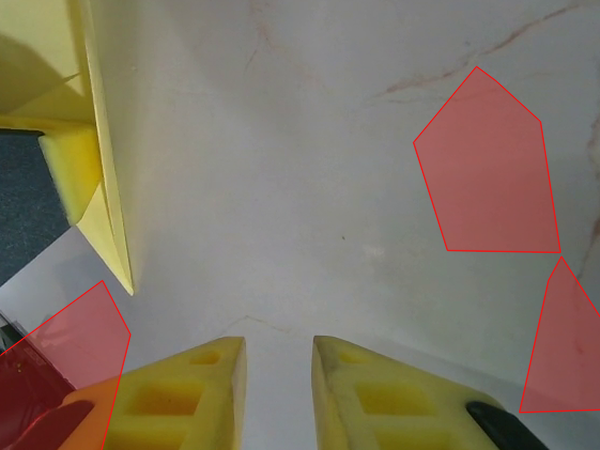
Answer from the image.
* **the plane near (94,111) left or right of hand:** left
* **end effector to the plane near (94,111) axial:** 0.099 m
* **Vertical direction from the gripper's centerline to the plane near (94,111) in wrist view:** up
